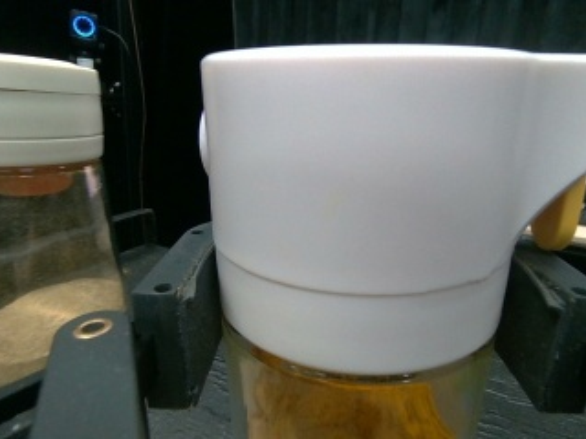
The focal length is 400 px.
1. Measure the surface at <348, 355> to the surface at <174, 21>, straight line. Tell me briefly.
Just about 51.6 inches.
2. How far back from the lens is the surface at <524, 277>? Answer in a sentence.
The depth is 3.0 inches.
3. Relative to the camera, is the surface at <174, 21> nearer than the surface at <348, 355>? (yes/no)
No.
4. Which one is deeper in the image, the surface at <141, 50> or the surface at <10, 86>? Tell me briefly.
Probably the surface at <141, 50>.
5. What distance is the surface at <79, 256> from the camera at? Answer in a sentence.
The camera is 6.3 inches from the surface at <79, 256>.
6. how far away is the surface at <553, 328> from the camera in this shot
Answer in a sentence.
That's 2.6 inches.
